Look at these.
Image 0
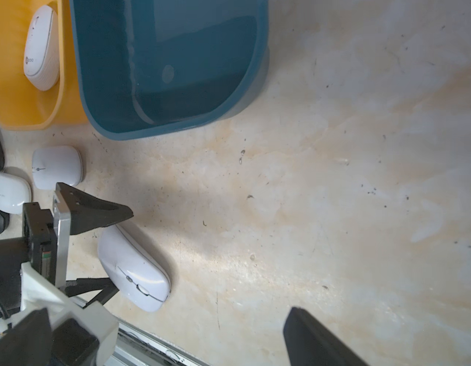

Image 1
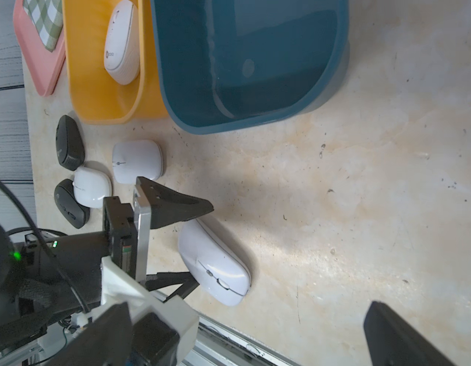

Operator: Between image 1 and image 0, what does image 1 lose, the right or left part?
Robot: right
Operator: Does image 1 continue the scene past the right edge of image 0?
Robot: no
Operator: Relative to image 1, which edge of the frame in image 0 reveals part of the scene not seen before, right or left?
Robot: right
